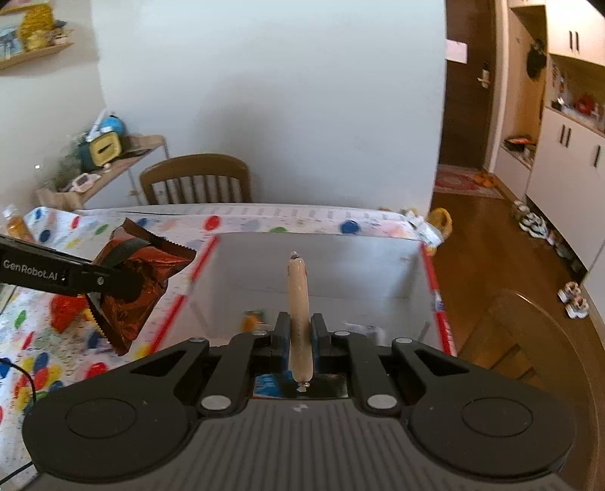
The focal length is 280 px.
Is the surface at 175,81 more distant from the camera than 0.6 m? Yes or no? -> yes
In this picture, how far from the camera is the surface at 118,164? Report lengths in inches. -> 38.7
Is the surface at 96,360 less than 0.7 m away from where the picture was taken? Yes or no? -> yes
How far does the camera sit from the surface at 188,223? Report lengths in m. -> 0.590
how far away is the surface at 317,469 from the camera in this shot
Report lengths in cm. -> 3.8
